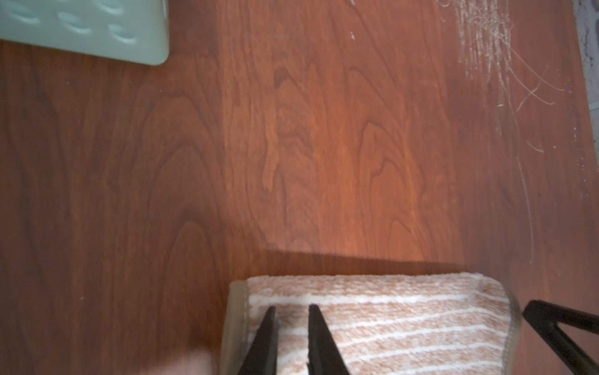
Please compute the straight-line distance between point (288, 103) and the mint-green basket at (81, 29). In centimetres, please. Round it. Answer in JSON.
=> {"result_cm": 10}
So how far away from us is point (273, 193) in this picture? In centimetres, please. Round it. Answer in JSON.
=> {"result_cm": 13}
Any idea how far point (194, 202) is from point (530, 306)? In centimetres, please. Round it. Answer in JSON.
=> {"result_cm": 26}
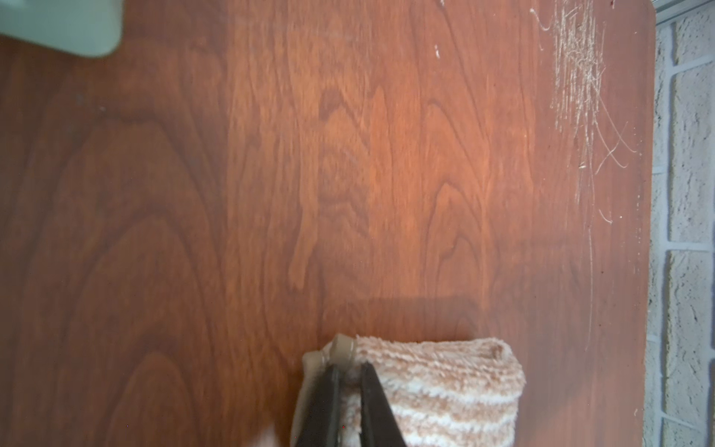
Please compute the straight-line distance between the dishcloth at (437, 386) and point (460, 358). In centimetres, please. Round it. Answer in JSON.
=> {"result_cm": 2}
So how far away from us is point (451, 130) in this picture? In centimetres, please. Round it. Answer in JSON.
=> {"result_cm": 14}
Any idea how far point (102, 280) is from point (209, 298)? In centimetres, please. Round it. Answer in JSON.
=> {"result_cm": 3}
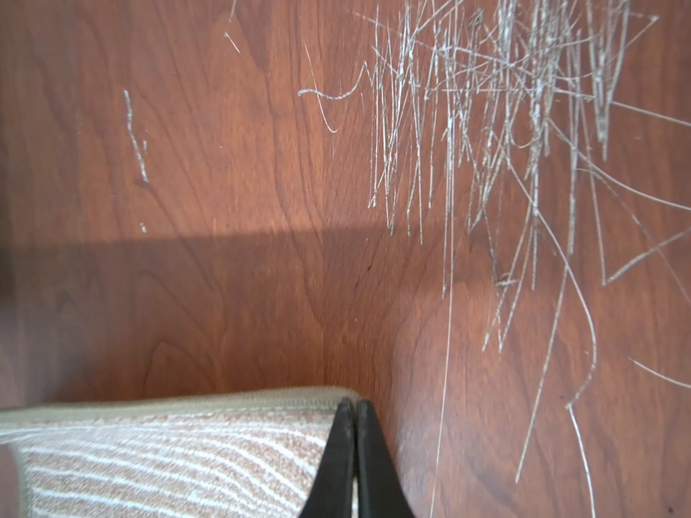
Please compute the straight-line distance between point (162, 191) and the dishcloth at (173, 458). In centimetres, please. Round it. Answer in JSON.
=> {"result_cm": 13}
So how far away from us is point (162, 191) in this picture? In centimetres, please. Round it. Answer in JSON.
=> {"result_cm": 18}
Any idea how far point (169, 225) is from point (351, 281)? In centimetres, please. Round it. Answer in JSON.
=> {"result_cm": 11}
